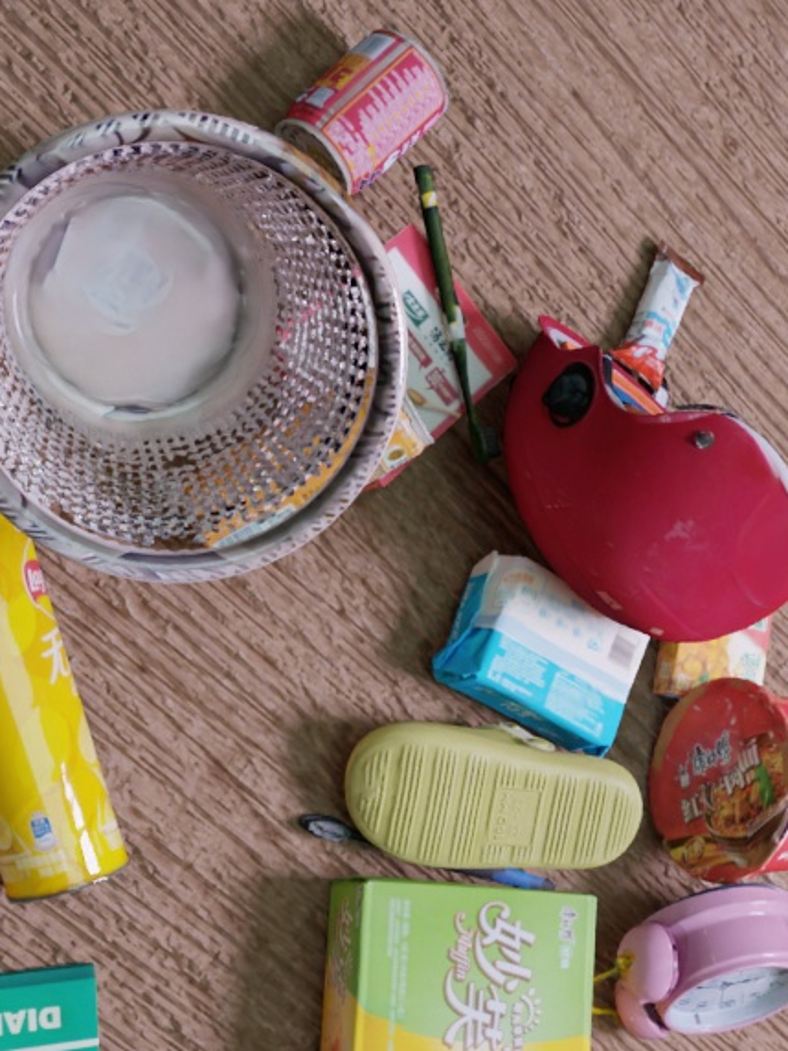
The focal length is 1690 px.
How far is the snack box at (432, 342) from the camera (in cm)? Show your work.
Opposite edges: (407, 226), (388, 485)
Actual span ≈ 16.2 cm
Apparent span = sqrt((407 - 388)^2 + (485 - 226)^2) = 260 px
Depth = focal length * actual span / apparent span = 1690 * 16.2 / 260 = 105.3 cm
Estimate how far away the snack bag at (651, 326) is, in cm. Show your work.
Opposite edges: (683, 261), (637, 375)
Actual span ≈ 8.5 cm
Apparent span = sqrt((683 - 637)^2 + (375 - 261)^2) = 123 px
Depth = focal length * actual span / apparent span = 1690 * 8.5 / 123 = 116.8 cm
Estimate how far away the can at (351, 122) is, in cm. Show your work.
Opposite edges: (314, 159), (427, 53)
Actual span ≈ 9.5 cm
Apparent span = sqrt((427 - 314)^2 + (159 - 53)^2) = 155 px
Depth = focal length * actual span / apparent span = 1690 * 9.5 / 155 = 103.6 cm
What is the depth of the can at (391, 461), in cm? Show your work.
Opposite edges: (209, 547), (415, 402)
Actual span ≈ 14.7 cm
Apparent span = sqrt((415 - 209)^2 + (547 - 402)^2) = 252 px
Depth = focal length * actual span / apparent span = 1690 * 14.7 / 252 = 98.6 cm
